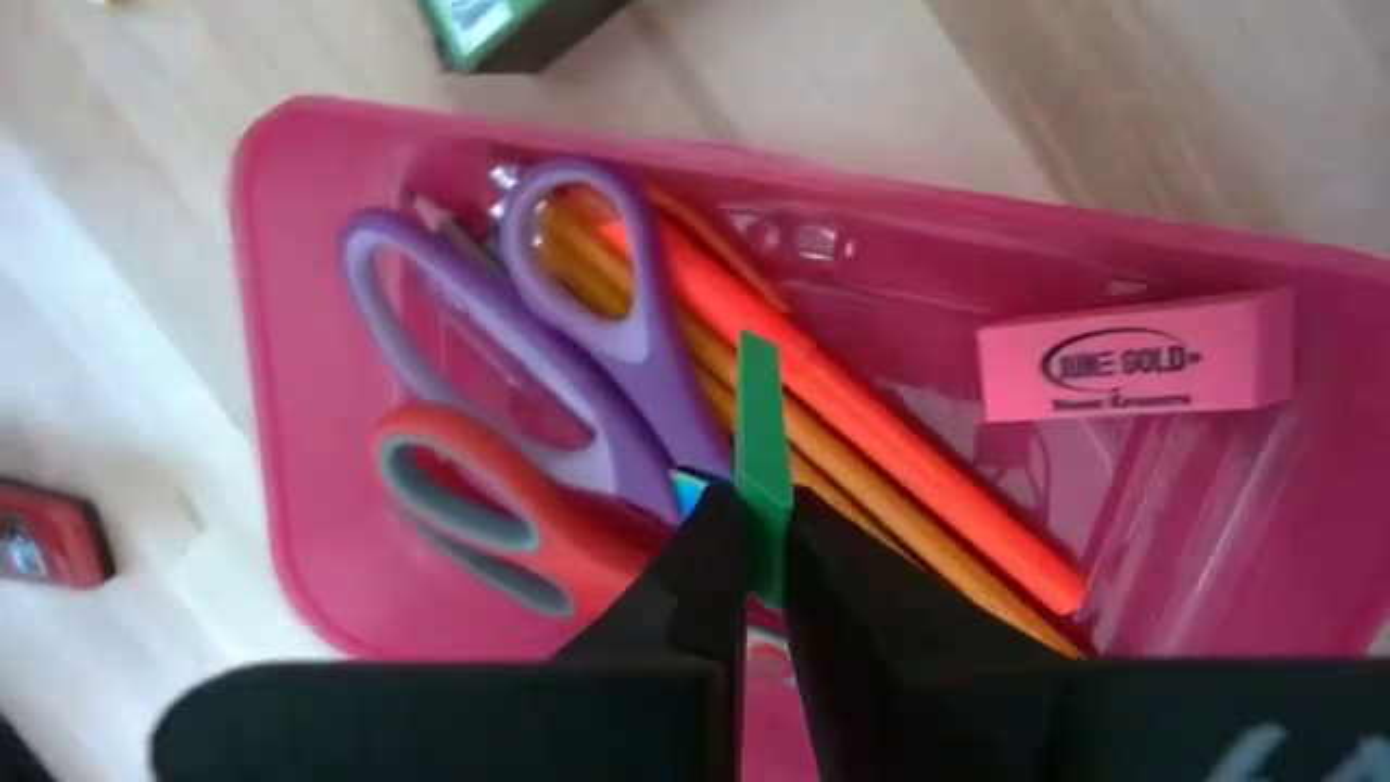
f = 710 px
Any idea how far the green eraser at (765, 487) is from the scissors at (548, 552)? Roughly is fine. 8 cm or so.
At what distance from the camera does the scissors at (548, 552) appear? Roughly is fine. Approximately 17 cm.
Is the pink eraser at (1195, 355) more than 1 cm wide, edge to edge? yes
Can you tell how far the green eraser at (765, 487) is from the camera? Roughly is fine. Somewhere near 10 cm.
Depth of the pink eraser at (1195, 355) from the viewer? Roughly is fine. That's 12 cm.
